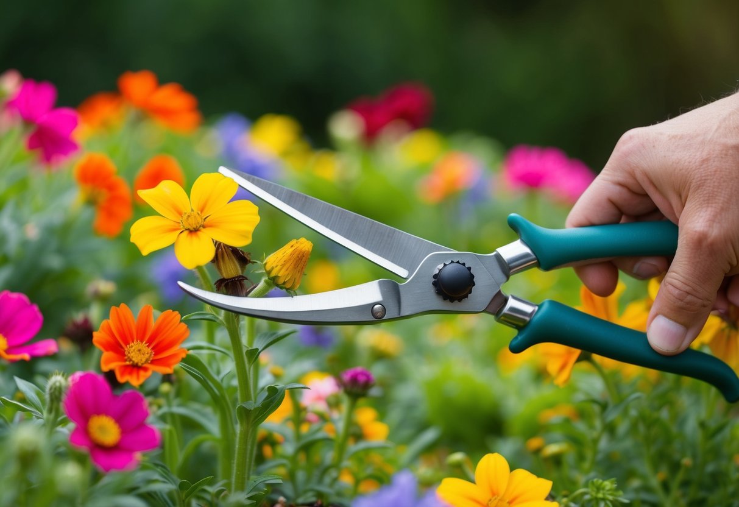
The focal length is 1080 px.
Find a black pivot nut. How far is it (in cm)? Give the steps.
Pixel: (454, 281)
Edges: (433, 277), (474, 284)
Size in pixels = √((474 − 433)² + (284 − 277)²) = 42 px
True size ≈ 1.9 cm
Distance = focal length × true size ÷ size in pixels = 1080 × 1.9 ÷ 42 = 48.9 cm
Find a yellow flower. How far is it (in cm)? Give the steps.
Pixel: (194, 219)
Edges: (131, 229), (256, 210)
Size in pixels = √((256 − 131)² + (229 − 210)²) = 126 px
True size ≈ 5.2 cm
Distance = focal length × true size ÷ size in pixels = 1080 × 5.2 ÷ 126 = 44.6 cm
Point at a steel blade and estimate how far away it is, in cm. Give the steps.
Pixel: (343, 225)
Edges: (219, 169), (449, 249)
Size in pixels = √((449 − 219)² + (249 − 169)²) = 244 px
True size ≈ 11.3 cm
Distance = focal length × true size ÷ size in pixels = 1080 × 11.3 ÷ 244 = 50.0 cm
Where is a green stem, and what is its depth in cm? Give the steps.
Pixel: (242, 398)
Edges: (234, 313), (243, 489)
Size in pixels = √((243 − 234)² + (489 − 313)²) = 176 px
True size ≈ 7.4 cm
Distance = focal length × true size ÷ size in pixels = 1080 × 7.4 ÷ 176 = 45.4 cm
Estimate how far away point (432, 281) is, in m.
0.497
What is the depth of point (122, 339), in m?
0.441
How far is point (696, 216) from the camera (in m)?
0.485
